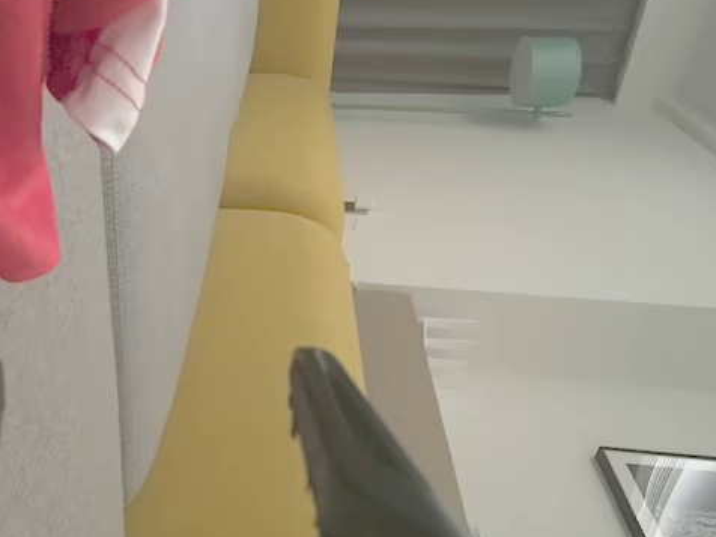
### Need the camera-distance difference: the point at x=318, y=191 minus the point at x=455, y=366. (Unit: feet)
-1.1

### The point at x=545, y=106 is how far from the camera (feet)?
11.8

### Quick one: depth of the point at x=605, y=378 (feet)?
7.8

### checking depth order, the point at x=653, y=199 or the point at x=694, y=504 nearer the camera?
point at x=694, y=504

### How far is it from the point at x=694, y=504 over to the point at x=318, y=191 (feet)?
3.7

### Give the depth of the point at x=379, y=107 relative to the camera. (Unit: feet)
12.3

